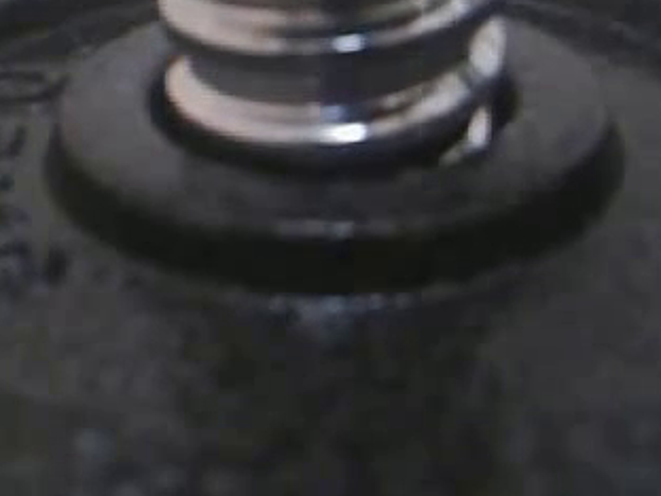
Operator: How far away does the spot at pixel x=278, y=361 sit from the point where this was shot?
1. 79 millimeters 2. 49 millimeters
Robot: 1.
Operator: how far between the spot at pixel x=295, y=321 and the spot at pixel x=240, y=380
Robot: 7 millimeters
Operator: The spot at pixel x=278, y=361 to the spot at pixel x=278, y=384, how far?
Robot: 2 millimeters
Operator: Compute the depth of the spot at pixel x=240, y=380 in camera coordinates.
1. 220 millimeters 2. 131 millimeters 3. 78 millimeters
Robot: 3.
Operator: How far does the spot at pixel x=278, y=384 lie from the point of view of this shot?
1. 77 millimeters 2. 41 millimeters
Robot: 1.
